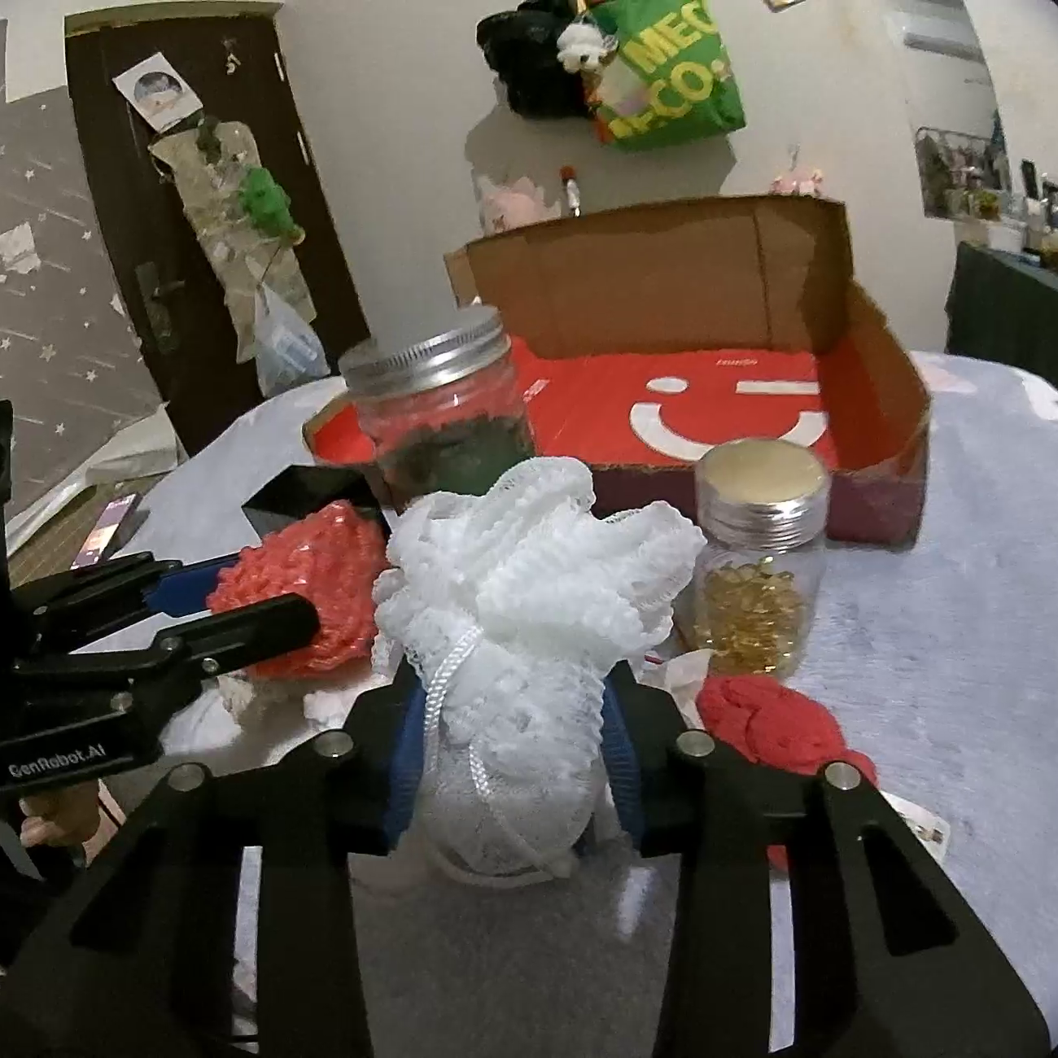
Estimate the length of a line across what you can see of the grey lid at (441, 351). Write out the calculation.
True span ≈ 5.0 cm
Endpoints: (348, 388), (503, 327)
Span in pixels = √((503 − 348)² + (388 − 327)²) = 167 px
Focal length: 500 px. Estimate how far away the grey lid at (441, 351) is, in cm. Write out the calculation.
Depth = focal length × true span / span in pixels = 500 × 5.0 / 167 = 15.0 cm
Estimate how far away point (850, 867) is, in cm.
4.2
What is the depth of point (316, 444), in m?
0.319
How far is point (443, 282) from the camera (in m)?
1.431
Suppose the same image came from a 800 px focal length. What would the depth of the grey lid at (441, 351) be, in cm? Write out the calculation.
Depth = focal length × true span / span in pixels = 800 × 5.0 / 167 = 24.0 cm
